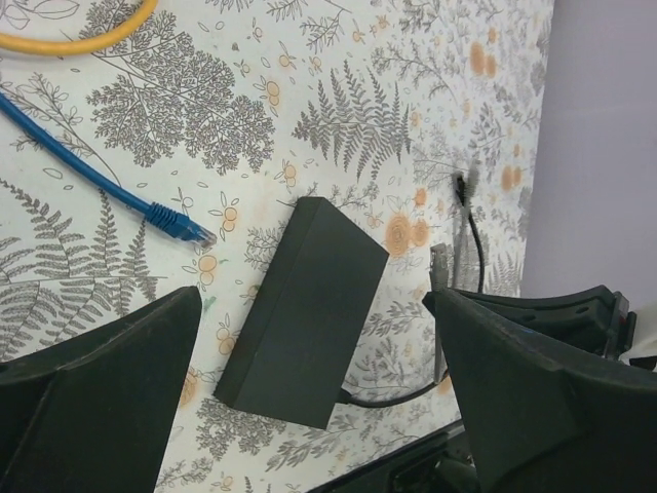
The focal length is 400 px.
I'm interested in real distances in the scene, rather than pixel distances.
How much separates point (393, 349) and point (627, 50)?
618 mm

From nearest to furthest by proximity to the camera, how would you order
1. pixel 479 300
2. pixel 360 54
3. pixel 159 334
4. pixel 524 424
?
1. pixel 524 424
2. pixel 159 334
3. pixel 479 300
4. pixel 360 54

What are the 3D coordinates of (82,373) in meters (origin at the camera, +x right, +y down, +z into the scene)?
(-0.047, 0.024, 0.079)

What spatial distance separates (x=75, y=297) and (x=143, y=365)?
0.135m

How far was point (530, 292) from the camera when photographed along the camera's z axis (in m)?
0.698

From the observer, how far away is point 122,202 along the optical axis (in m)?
0.223

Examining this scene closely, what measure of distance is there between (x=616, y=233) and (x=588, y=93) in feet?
0.776

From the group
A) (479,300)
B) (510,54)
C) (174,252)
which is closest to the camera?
(174,252)

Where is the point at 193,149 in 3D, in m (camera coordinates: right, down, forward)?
(-0.079, -0.063, 0.250)

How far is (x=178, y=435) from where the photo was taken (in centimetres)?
25.9

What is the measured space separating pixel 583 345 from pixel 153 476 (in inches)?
9.73

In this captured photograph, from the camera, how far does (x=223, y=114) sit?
261mm

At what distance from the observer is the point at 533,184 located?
0.705 metres

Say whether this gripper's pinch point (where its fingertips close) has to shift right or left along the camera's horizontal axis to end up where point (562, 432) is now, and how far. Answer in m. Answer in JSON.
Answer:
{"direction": "right", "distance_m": 0.045}

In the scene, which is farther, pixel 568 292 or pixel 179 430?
pixel 568 292

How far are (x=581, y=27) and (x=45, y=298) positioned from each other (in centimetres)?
85.1

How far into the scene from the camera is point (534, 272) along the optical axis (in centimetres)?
69.4

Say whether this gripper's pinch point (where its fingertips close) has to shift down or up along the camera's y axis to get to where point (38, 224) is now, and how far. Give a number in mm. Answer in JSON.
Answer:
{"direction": "up", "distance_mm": 31}

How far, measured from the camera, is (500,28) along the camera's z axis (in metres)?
0.533

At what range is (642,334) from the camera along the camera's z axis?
24.8 centimetres

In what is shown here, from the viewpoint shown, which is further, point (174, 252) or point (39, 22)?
point (174, 252)

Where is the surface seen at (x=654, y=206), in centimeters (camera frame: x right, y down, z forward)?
(49.5, -6.4, 58.9)

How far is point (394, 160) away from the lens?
15.56 inches

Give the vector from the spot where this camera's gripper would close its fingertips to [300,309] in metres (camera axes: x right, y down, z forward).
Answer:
(-0.013, 0.025, 0.140)

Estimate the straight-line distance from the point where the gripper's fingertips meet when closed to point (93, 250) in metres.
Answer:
0.139

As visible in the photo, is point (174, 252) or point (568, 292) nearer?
point (174, 252)

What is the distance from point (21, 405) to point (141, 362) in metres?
0.041
